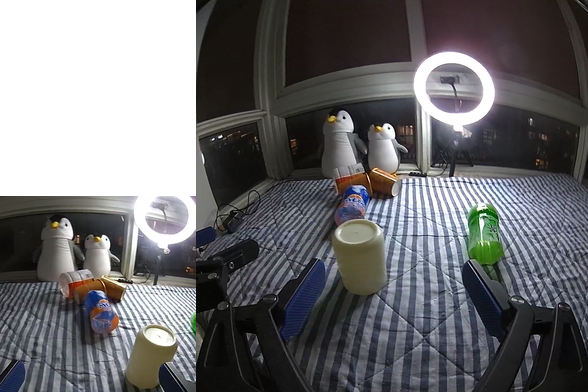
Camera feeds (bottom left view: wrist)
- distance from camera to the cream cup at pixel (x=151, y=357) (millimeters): 226
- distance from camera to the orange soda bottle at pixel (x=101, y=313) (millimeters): 363
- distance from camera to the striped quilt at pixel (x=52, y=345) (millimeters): 345
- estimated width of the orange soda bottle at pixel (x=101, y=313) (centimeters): 5.8
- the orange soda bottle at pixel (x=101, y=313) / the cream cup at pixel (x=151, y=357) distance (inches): 6.5
